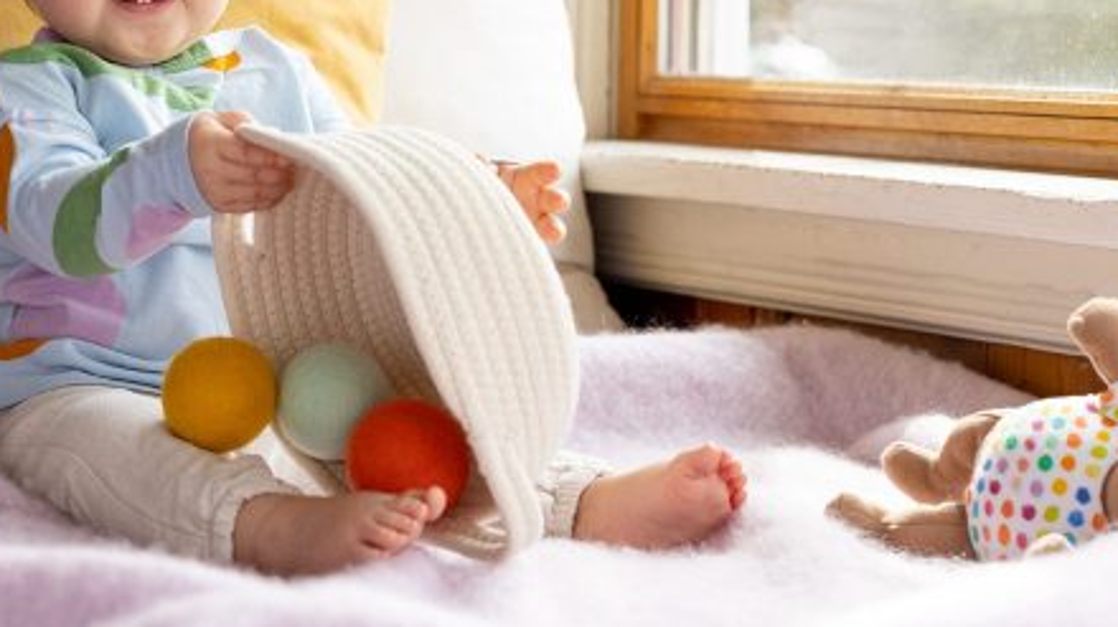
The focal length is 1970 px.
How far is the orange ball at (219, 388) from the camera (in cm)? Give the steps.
Edge pixels: (219, 336), (219, 454)
Physical span ≈ 6.4 cm
Apparent span = 454 − 336 = 118 px
Depth = focal length × physical span ÷ apparent span = 1970 × 6.4 ÷ 118 = 106.8 cm
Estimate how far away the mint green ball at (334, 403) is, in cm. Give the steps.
Edge pixels: (361, 350), (289, 445)
Physical span ≈ 6.6 cm
Apparent span = √((361 − 289)² + (445 − 350)²) = 119 px
Depth = focal length × physical span ÷ apparent span = 1970 × 6.6 ÷ 119 = 109.3 cm
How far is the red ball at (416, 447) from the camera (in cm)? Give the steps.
Edge pixels: (343, 461), (473, 461)
Physical span ≈ 6.8 cm
Apparent span = 473 − 343 = 130 px
Depth = focal length × physical span ÷ apparent span = 1970 × 6.8 ÷ 130 = 103.0 cm
